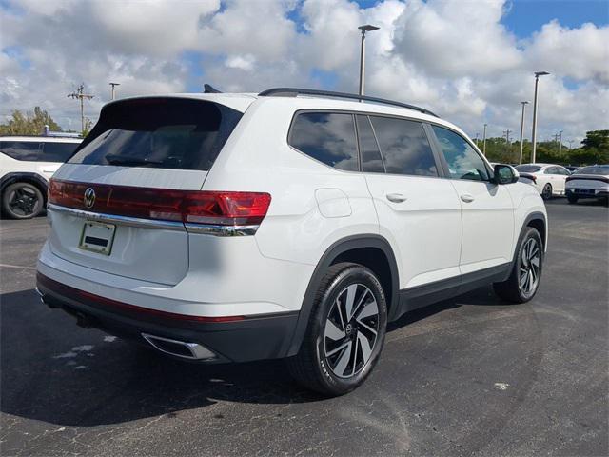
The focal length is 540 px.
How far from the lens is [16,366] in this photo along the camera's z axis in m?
3.62

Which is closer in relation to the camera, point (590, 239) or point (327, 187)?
point (327, 187)

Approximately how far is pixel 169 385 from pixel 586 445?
239 centimetres

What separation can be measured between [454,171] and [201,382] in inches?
98.3

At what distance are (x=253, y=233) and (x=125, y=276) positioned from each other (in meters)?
0.75

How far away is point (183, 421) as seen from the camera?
2939 millimetres

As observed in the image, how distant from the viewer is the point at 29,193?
450 inches

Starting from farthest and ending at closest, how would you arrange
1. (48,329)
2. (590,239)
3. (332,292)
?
1. (590,239)
2. (48,329)
3. (332,292)

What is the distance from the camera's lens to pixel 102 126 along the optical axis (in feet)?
11.5

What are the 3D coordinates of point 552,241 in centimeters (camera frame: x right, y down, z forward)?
(467, 24, 1016)

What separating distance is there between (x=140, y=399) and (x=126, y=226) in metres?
1.08

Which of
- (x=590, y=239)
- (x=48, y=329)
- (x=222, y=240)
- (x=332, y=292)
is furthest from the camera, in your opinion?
(x=590, y=239)

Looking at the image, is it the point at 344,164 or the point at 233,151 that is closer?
the point at 233,151

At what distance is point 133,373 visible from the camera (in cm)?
353

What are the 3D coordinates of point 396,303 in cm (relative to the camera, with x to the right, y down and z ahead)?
(62, 50, 362)

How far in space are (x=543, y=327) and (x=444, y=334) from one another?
98 cm

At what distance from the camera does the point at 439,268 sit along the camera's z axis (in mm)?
4000

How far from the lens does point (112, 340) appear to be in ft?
13.5

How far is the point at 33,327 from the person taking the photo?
14.5 feet

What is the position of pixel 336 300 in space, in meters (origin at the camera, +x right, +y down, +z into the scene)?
(0.18, 0.41, 3.08)

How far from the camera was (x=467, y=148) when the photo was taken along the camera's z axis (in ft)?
15.3

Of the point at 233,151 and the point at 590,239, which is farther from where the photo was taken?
the point at 590,239

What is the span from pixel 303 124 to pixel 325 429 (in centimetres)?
170
